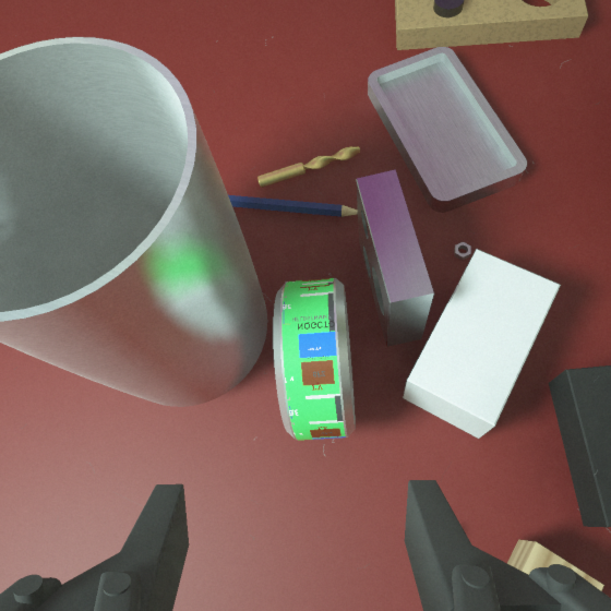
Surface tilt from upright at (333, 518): 90 degrees
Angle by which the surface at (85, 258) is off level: 87 degrees
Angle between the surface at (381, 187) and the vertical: 90 degrees
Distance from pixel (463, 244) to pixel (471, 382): 109mm
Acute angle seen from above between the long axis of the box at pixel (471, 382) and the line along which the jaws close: 58 degrees
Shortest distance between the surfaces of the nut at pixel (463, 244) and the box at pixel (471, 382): 15mm
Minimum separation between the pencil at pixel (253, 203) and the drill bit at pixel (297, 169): 10mm
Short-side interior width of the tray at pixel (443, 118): 55mm
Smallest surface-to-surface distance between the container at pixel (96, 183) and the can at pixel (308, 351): 14mm
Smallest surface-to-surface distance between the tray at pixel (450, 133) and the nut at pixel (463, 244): 27mm
